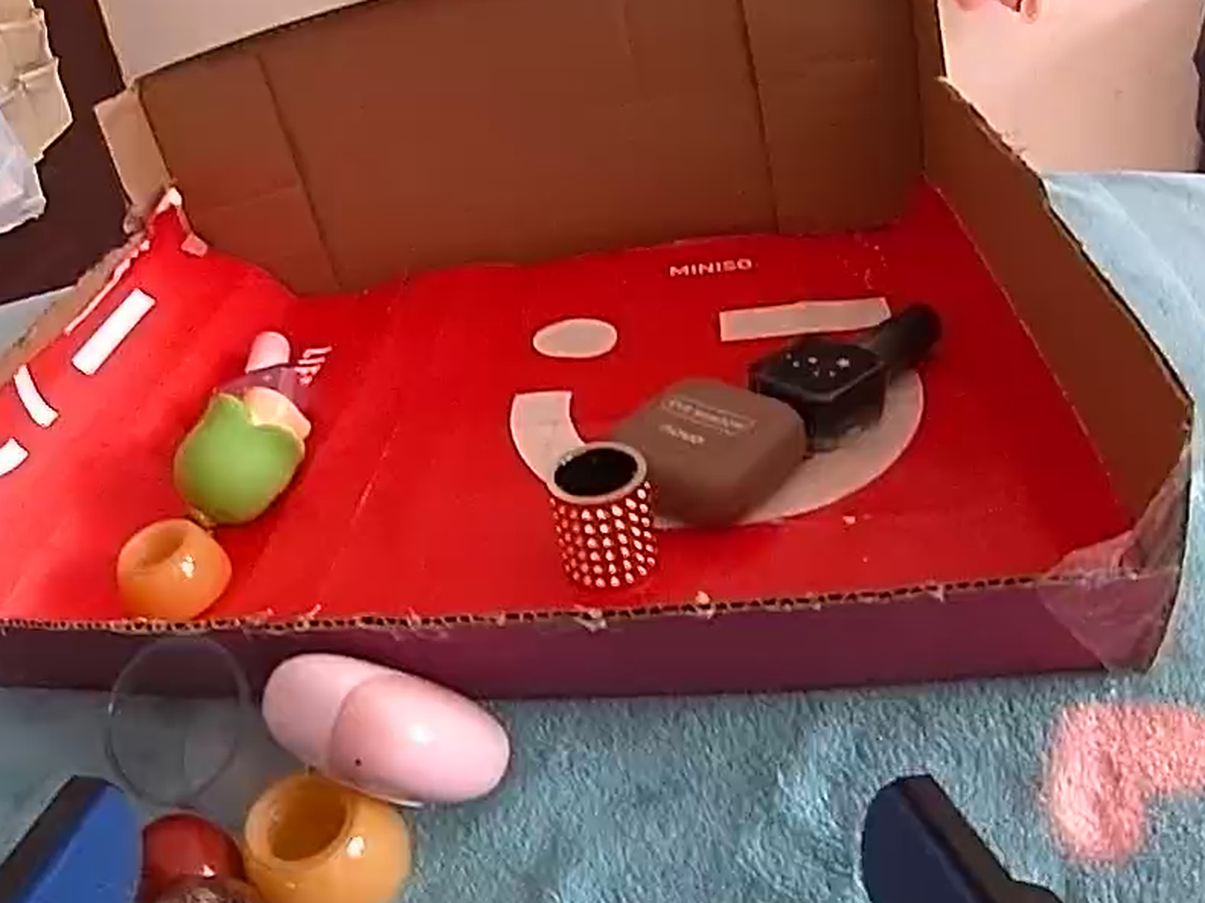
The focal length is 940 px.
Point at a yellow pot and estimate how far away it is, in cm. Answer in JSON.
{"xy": [329, 850], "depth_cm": 17.6}
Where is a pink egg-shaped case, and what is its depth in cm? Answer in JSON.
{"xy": [387, 728], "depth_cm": 17.1}
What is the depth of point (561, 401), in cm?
31.3
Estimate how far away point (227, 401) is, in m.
0.295
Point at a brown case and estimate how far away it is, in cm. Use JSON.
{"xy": [707, 451], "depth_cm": 24.2}
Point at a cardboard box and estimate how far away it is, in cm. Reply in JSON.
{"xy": [799, 649], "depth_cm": 17.8}
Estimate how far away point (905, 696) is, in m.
0.190
